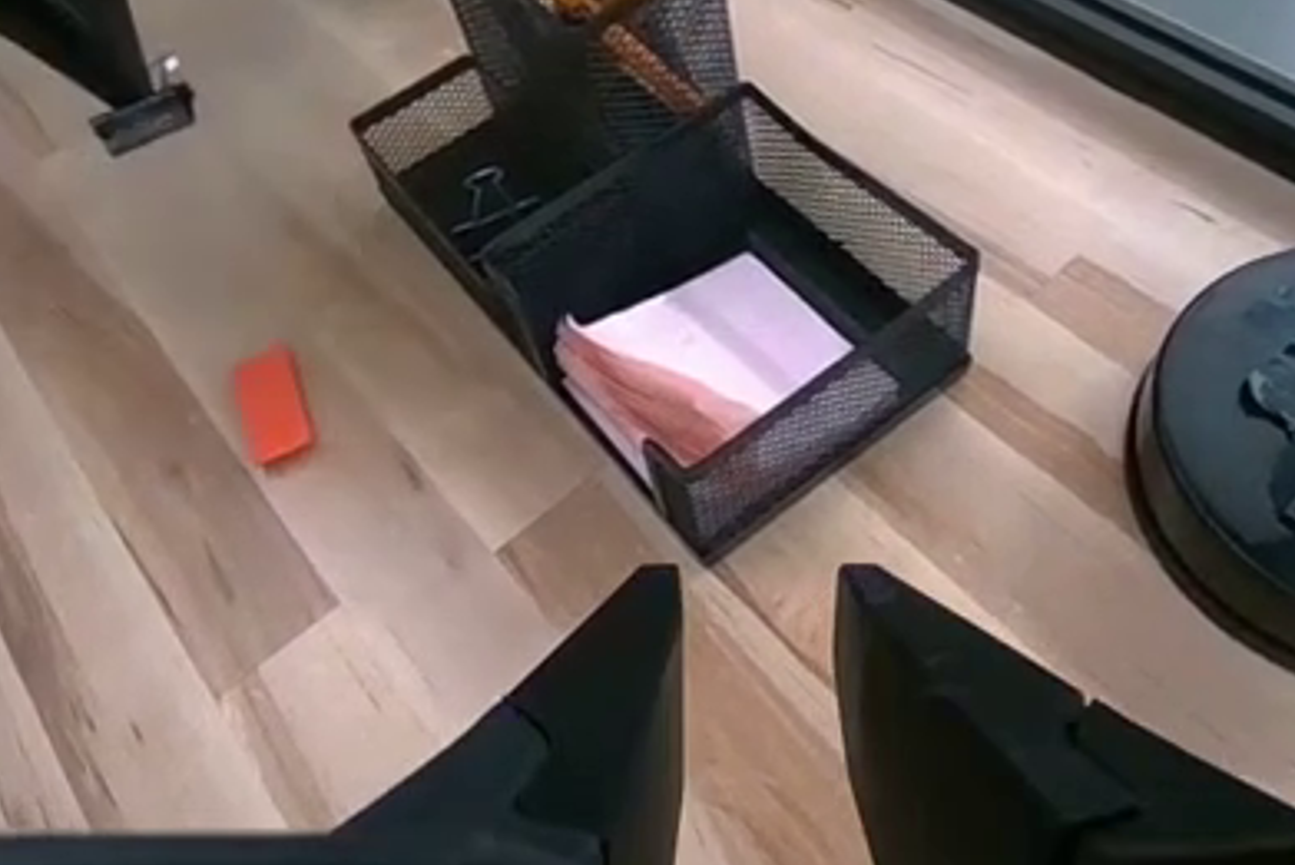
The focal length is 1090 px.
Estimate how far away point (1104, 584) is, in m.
0.292
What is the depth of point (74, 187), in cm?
45.2
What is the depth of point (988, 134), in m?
0.391
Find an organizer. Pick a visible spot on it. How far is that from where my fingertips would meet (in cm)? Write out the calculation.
Where the fingertips would meet: at (781, 609), depth ≈ 10.9 cm
Organizer: at (604, 233), depth ≈ 33.9 cm
Forward = object depth - fingertip depth = 33.9 - 10.9 = 23.0 cm
Right of the fingertips ≈ -3.3 cm
Down from the fingertips ≈ -7.8 cm
Straight-line distance = sqrt(forward^2 + right^2 + down^2) = sqrt(23.0^2 + (-3.3)^2 + (-7.8)^2) = 24.5 cm
